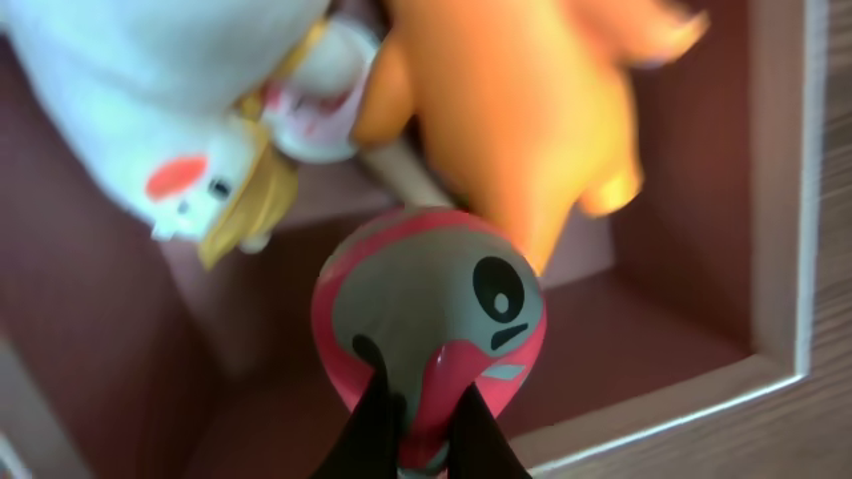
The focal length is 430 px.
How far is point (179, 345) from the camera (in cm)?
16.5
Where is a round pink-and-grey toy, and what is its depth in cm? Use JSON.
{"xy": [433, 306], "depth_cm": 8.5}
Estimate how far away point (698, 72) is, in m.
0.122
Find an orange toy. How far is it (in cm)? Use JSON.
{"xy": [519, 107], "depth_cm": 11.8}
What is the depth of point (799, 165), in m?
0.101
